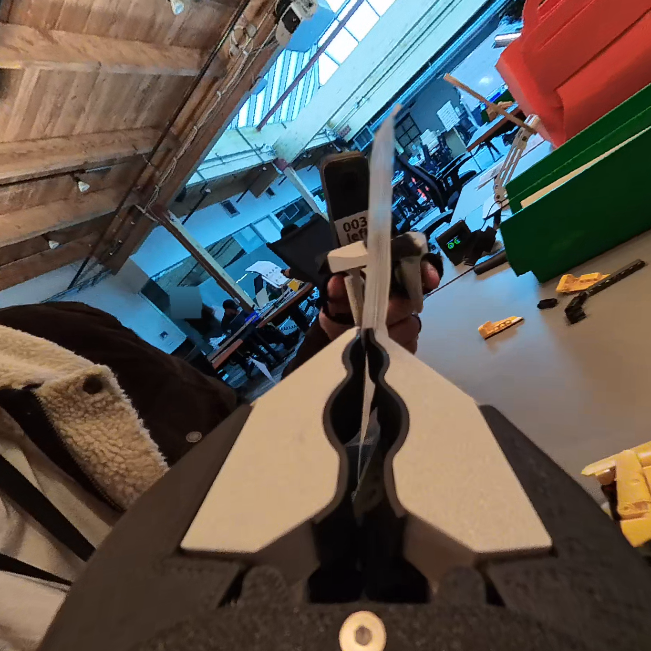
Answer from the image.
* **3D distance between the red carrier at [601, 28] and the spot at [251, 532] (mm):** 1080
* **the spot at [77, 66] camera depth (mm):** 3682
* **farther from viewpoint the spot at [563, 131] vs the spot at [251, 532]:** spot at [563, 131]
